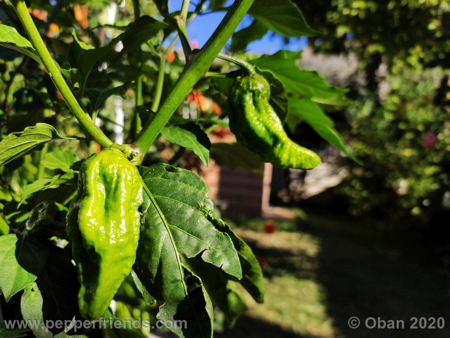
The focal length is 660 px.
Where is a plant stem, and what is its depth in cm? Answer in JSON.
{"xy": [159, 83], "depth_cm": 34.6}
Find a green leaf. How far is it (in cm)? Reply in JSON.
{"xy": [296, 76], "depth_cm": 35.3}
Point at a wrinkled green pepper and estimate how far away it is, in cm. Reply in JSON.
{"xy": [104, 228], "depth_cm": 26.4}
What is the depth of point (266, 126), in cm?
31.2
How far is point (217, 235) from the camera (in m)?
0.28
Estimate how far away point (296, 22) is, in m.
0.34
